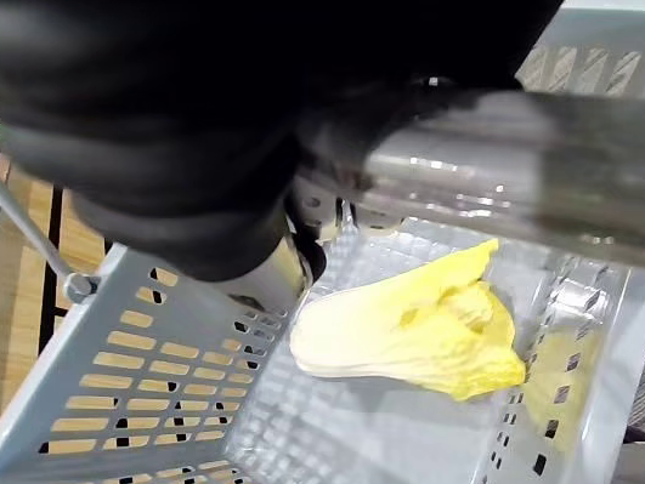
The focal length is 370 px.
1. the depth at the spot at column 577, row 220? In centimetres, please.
The spot at column 577, row 220 lies at roughly 5.1cm from the camera.
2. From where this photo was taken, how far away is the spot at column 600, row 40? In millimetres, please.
Relative to the camera, the spot at column 600, row 40 sits at a depth of 185mm.
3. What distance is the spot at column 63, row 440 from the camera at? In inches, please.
Seen from the camera, the spot at column 63, row 440 lies at a depth of 9.3in.
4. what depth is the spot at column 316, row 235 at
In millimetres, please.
The spot at column 316, row 235 has a depth from the camera of 110mm.
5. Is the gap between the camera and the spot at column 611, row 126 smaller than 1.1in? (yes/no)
No.
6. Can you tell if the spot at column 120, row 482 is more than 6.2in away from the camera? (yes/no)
Yes.
